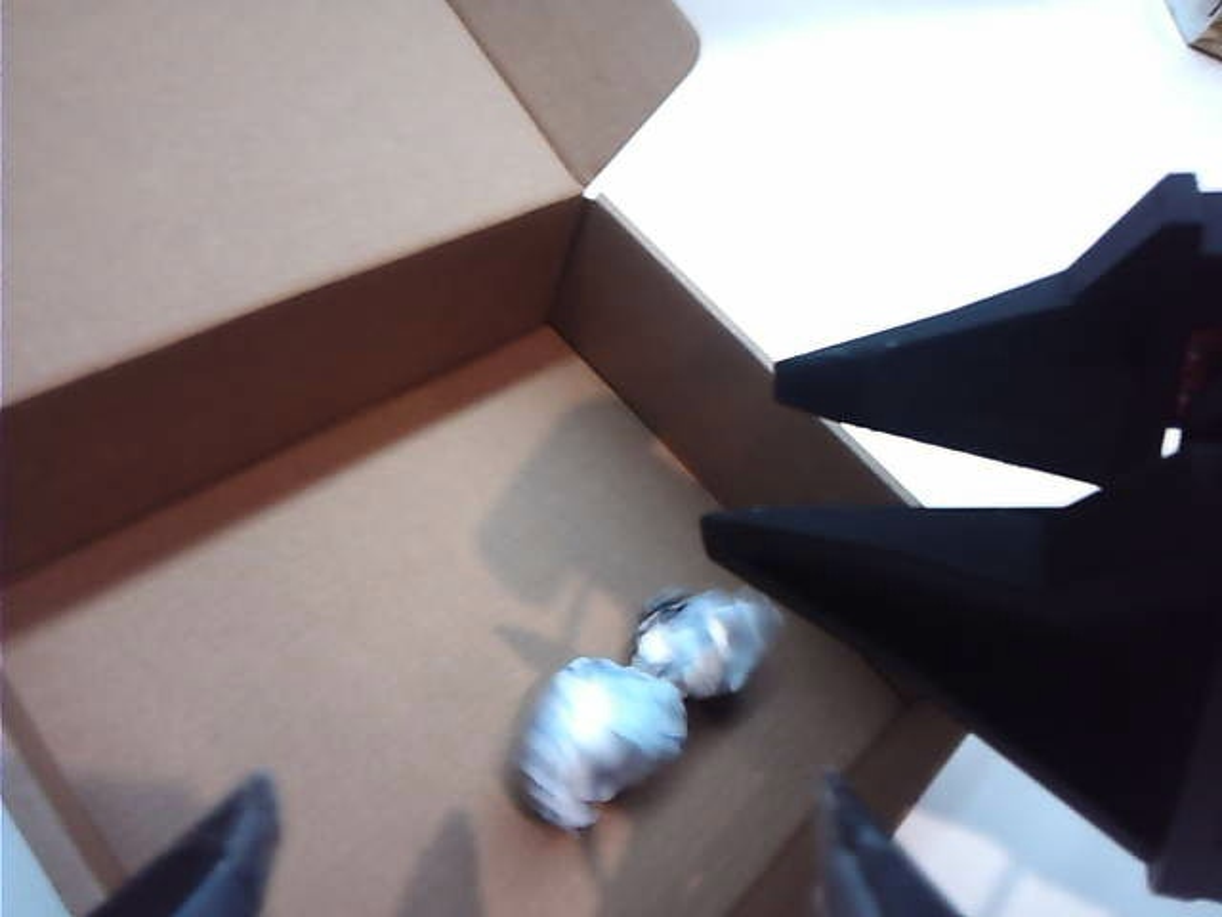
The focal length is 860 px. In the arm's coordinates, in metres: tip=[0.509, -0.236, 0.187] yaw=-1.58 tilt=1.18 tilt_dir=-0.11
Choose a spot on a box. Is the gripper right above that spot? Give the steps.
Box: pixel (375, 421)
Going straight down, the gripper lands: below the image
Gap right in the image ≈ -0.043 m
Gap up in the image ≈ 0.151 m
Image right, in the arm's axes = (cos(yaw), sin(yaw)) = (cos(-1.58), sin(-1.58)) = (-0.009, -1.000)
Image up, in the arm's axes = (-sin(yaw), cos(yaw)) = (1.000, -0.009)
Move = gap right × image right + gap up × image up = -0.043 × (-0.009, -1.000) + 0.151 × (1.000, -0.009) = (0.151, 0.042) m
Target = tip + move = (0.509, -0.236) + (0.151, 0.042) = (0.660, -0.194) m
Length of the move = √(0.151² + 0.042²) = 0.157 m
Lined up (within 0.02 m)? 0.157 ≥ 0.02, so no
